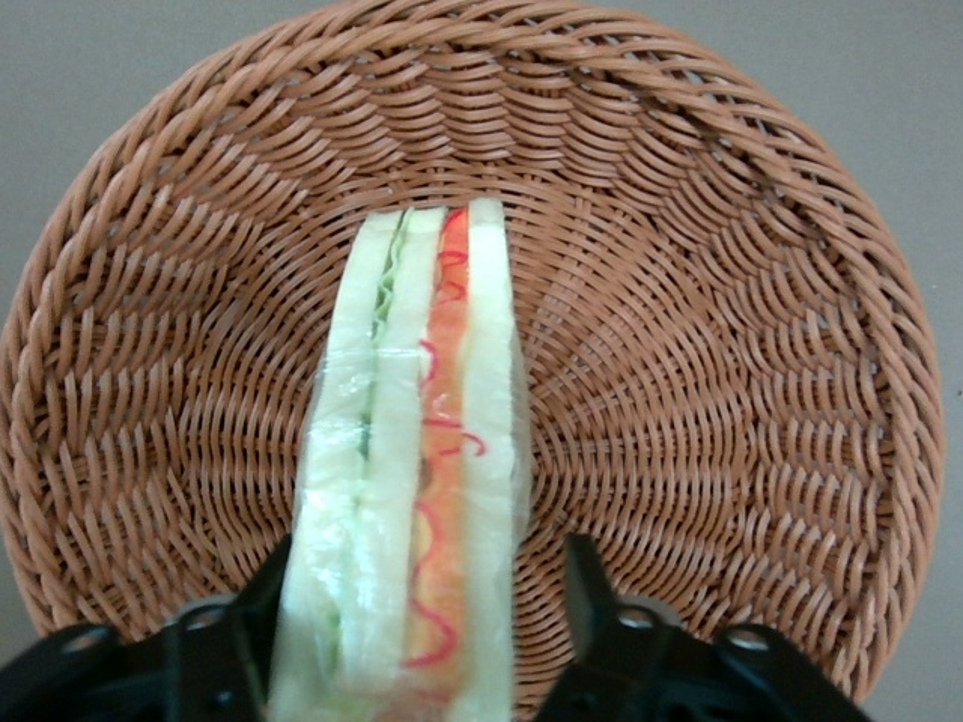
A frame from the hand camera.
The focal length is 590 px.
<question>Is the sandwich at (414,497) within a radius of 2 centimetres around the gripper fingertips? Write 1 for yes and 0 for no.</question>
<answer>0</answer>
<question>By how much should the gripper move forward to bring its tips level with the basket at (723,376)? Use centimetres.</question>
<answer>5.8 centimetres.</answer>
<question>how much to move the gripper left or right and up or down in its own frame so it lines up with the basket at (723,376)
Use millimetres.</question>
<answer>It's 100 millimetres right and 40 millimetres up in the gripper's frame.</answer>
